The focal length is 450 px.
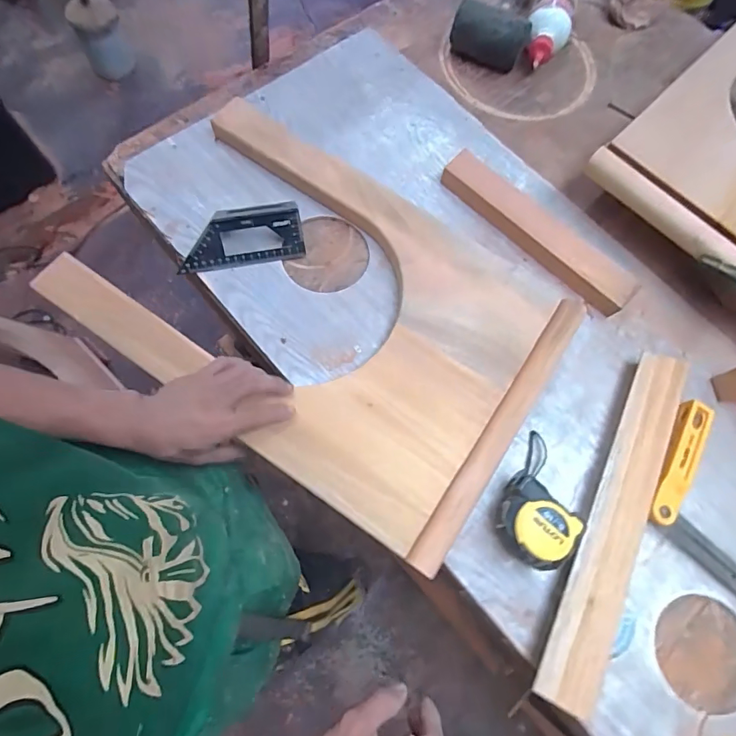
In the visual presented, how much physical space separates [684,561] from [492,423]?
263 mm

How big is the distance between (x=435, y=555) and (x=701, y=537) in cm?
31.7

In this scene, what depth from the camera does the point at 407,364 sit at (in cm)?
53.4

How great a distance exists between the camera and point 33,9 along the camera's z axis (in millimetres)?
2037

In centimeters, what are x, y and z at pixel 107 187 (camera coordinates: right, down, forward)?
(-99.5, -69.0, 173.4)

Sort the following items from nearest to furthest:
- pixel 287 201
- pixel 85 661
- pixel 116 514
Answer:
pixel 85 661
pixel 116 514
pixel 287 201

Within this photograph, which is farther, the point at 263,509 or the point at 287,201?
the point at 287,201

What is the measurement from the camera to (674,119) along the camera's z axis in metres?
0.614

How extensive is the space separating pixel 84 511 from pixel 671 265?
747 millimetres

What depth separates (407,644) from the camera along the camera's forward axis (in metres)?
1.181

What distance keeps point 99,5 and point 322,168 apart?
6.371 feet

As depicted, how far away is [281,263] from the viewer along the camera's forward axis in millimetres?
602

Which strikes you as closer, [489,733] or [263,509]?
[263,509]

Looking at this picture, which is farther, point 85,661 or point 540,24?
point 540,24

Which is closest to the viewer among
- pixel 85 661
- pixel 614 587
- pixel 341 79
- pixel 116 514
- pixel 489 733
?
pixel 85 661

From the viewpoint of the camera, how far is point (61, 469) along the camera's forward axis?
0.344 metres

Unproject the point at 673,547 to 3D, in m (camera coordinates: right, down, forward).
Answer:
(0.348, 0.205, 0.518)

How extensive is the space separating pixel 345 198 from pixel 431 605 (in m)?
1.036

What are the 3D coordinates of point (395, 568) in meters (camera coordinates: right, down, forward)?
(0.074, 0.549, 1.245)

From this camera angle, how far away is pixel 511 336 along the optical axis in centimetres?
54.8

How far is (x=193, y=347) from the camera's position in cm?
52.0

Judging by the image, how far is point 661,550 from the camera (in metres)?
0.517
